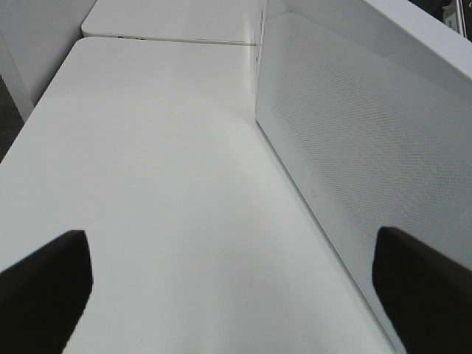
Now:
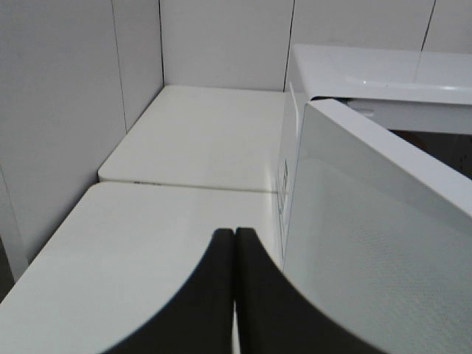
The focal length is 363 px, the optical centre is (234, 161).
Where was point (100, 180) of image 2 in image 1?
[84, 35]
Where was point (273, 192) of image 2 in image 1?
[251, 44]
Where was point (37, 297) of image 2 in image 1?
[48, 130]
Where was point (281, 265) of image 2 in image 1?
[256, 105]
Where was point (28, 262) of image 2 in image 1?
[33, 104]
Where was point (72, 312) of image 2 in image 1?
[82, 140]
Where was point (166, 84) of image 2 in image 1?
out of view
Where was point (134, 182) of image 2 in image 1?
[118, 37]
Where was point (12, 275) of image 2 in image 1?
[19, 115]
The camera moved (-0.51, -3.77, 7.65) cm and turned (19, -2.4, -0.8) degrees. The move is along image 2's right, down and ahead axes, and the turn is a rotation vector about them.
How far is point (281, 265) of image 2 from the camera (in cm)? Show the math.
In image 1: (256, 105)
Lens distortion: small
Corrected for the turn = (256, 105) rotated by (-19, 2.4, 0.8) degrees = (272, 227)
Shift in y = 227 − 265 = -38 px
Pixels from centre = 227 − 161 = 66 px
Depth = (focal length × move down − pixels from centre × move ahead) ÷ shift = (363 × (-3.77) − 66 × 7.65) ÷ (-38) = (-1368.51 − 504.9) ÷ (-38) = -1873.41 ÷ (-38) = 49.3 cm
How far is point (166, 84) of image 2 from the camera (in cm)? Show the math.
In image 1: out of view, so can't triangulate
Estimated depth ≈ 110.2 cm
